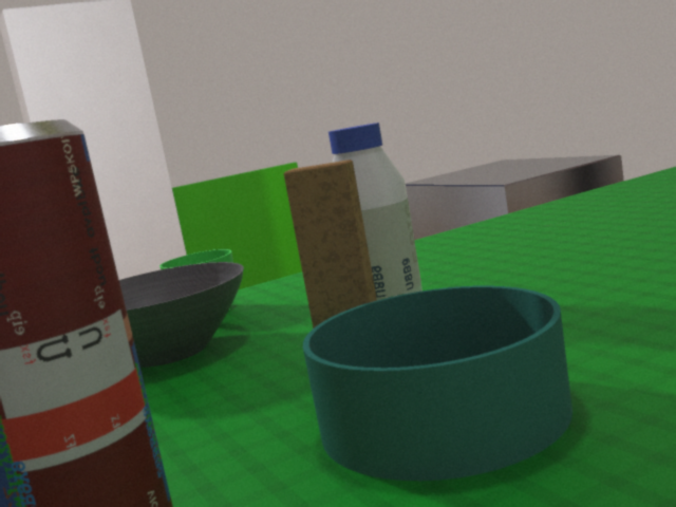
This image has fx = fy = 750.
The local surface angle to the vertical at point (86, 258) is 0°.
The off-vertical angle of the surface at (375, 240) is 0°.
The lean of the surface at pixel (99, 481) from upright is 0°.
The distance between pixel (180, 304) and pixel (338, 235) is 0.106 meters.
